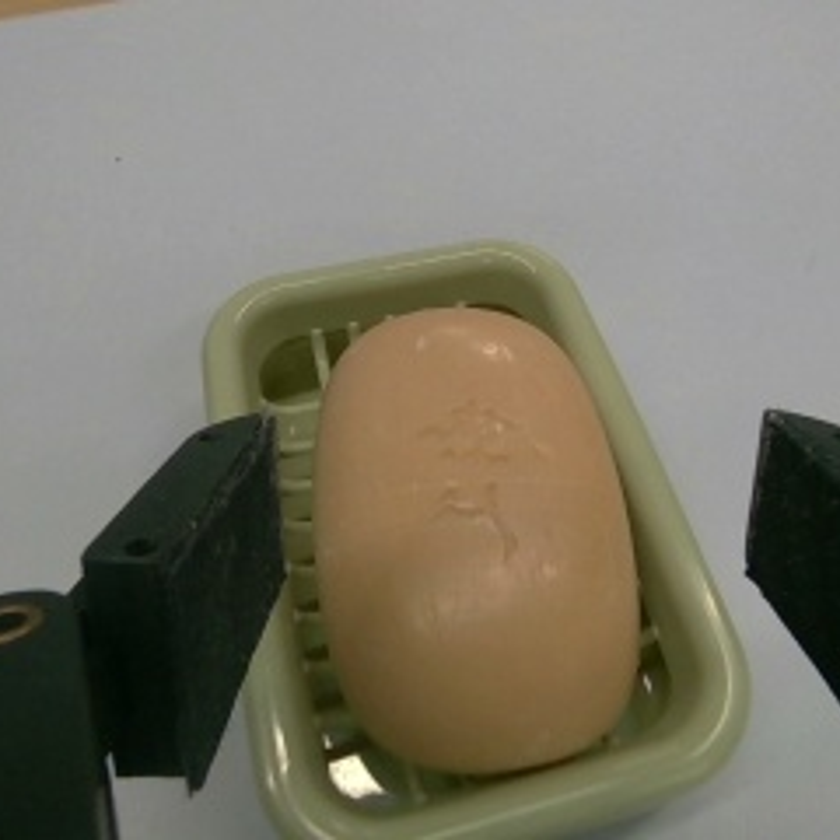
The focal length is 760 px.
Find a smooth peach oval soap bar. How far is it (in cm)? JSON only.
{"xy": [470, 516], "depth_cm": 12.5}
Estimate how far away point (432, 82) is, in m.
0.263
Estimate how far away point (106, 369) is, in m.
0.198
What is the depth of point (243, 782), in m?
0.148
